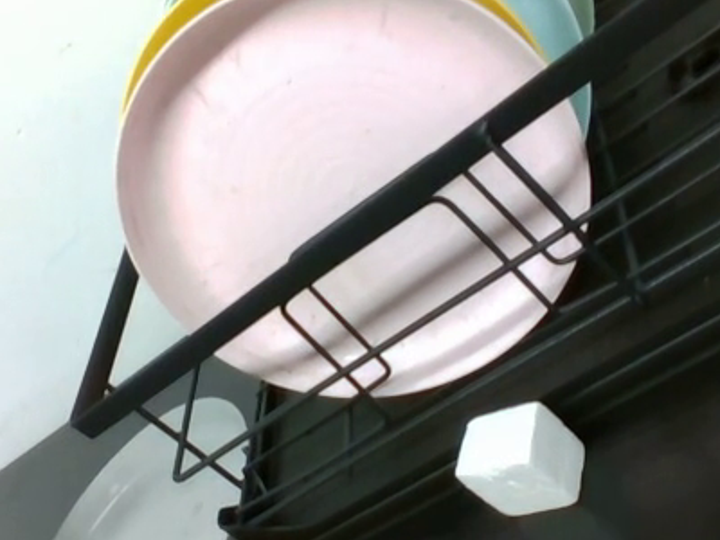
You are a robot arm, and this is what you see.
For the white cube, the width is 2.0 inches.
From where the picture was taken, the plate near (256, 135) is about 17.2 inches away.
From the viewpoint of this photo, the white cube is 16.0 inches away.
